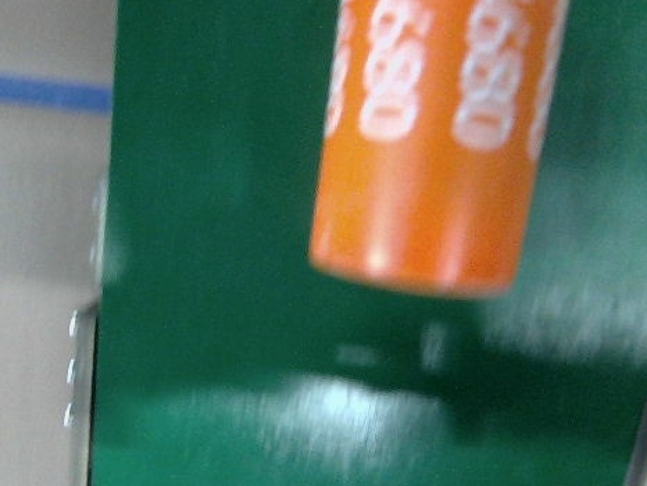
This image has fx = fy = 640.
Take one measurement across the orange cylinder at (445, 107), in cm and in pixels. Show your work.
Actual size ~ 4.6 cm
Opposite edges: (331, 90), (545, 123)
Apparent size = sqrt((545 - 331)**2 + (123 - 90)**2) = 217 px
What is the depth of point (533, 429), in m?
0.17
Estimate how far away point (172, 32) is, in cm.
15.5
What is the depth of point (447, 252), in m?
0.13
